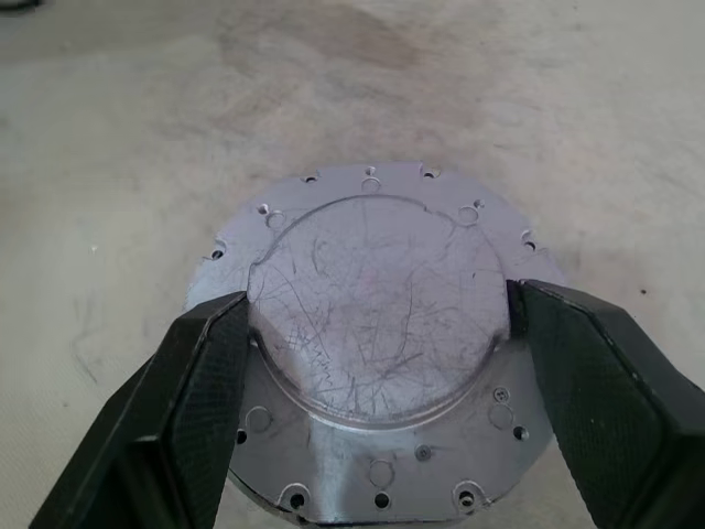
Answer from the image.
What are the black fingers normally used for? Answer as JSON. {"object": "black gripper fingers", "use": "grasping and holding objects"}
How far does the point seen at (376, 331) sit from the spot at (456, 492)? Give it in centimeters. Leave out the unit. 3.5
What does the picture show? Two black gripper fingers are on either side of a round, silvery metal part with small holes around its edge, on a pale, smudged surface.
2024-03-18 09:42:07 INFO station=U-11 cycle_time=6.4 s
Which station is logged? The logged station is U-11.
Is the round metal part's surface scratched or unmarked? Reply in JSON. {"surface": "scratched"}
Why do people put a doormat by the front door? People use a doormat to wipe dirt and water off their shoes before going inside.
